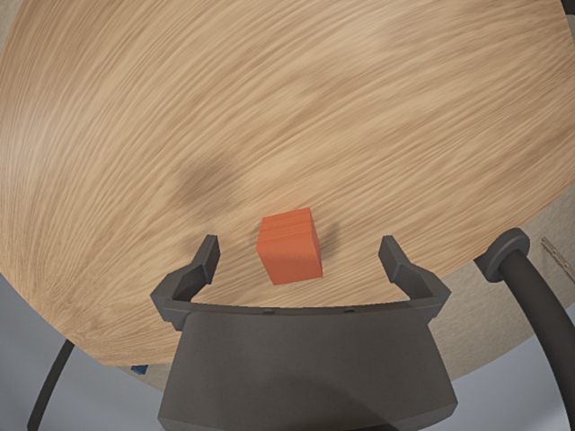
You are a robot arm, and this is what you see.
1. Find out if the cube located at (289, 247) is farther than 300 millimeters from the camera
No.
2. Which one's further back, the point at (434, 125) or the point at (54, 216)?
The point at (54, 216).
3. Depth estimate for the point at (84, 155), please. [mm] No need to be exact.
197 millimeters.
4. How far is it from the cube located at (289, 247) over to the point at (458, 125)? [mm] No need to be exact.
188 millimeters.
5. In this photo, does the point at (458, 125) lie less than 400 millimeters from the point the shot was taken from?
Yes.
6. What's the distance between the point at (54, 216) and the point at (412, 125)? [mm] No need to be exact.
475 millimeters.
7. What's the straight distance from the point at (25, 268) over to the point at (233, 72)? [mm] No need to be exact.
714 millimeters.
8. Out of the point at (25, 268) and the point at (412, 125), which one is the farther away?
The point at (25, 268).
